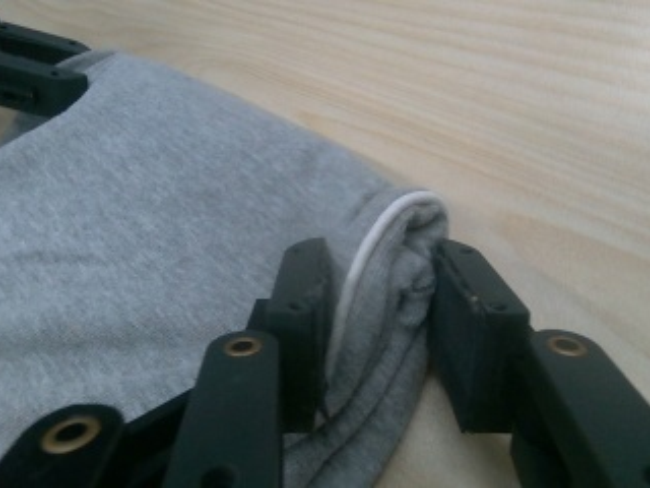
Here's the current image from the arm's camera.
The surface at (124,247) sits 5.7 in from the camera.
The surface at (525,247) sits 5.1 in from the camera.
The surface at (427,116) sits 6.5 in from the camera.
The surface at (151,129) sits 6.7 in from the camera.
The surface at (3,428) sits 4.4 in from the camera.
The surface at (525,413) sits 2.7 in from the camera.
